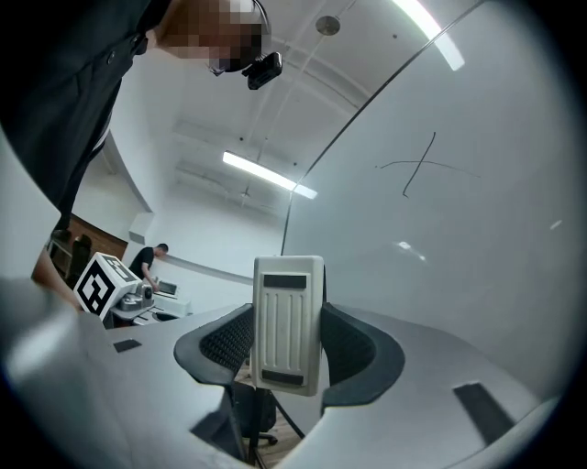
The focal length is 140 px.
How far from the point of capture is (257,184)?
279.9 cm

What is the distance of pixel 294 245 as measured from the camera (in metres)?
0.51

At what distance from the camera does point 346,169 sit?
1.169 feet

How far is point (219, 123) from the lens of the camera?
1.77 metres

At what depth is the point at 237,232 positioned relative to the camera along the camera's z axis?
112.67 inches

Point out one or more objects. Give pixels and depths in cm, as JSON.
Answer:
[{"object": "eraser", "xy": [289, 312], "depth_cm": 9.6}]

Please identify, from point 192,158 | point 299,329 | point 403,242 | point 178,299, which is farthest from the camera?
point 192,158

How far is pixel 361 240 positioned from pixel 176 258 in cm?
299.4

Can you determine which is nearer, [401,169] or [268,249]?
[401,169]

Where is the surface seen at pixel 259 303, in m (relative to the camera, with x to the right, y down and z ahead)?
(-0.026, 0.055, 0.099)

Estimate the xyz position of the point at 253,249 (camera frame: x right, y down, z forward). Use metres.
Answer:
(-0.850, 0.349, 2.905)

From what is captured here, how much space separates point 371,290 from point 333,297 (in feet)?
0.28

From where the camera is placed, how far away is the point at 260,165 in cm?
184.2

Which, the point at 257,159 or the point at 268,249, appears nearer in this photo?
the point at 257,159

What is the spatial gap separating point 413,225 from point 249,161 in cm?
205.9

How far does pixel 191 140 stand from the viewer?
191.7 centimetres

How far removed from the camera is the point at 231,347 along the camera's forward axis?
7.1cm

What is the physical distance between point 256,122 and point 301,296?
2455mm
